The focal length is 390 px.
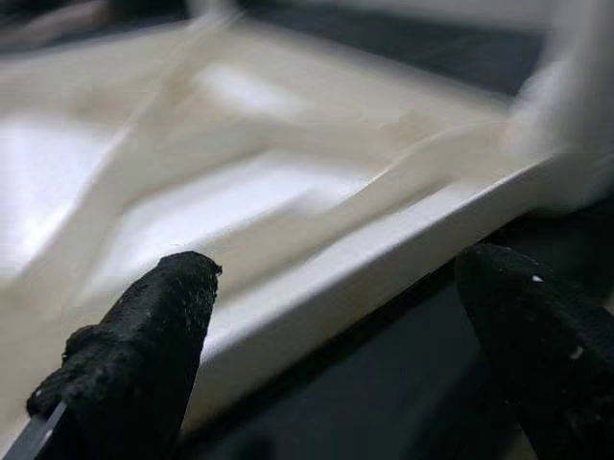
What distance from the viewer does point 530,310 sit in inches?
2.84

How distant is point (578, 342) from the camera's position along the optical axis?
2.42 inches

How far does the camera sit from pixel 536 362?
70 mm

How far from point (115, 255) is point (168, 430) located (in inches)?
6.03

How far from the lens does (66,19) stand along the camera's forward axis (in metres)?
0.921

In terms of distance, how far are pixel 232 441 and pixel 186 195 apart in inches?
6.17

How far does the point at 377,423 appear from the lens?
141 mm

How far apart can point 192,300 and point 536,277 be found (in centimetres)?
6.9

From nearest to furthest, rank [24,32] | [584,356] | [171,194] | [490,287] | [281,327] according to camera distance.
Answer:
[584,356] < [490,287] < [281,327] < [171,194] < [24,32]

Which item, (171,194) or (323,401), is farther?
(171,194)

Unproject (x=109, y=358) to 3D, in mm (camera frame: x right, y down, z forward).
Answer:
(-31, 20, 58)

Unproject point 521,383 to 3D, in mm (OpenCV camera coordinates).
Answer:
(40, 30, 74)

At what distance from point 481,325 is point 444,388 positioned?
0.071m

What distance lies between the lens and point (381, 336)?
0.167 m

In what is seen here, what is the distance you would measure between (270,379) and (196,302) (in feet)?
0.267

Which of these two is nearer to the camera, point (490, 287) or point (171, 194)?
point (490, 287)

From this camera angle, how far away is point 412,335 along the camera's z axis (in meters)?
0.166

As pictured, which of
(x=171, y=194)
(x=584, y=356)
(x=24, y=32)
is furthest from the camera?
(x=24, y=32)

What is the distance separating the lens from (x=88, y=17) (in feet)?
3.062

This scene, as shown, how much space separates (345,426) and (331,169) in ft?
0.543

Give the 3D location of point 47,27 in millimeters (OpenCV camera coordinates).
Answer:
(-627, -472, 912)

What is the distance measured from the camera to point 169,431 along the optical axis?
2.79 inches

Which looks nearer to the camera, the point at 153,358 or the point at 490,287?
the point at 153,358
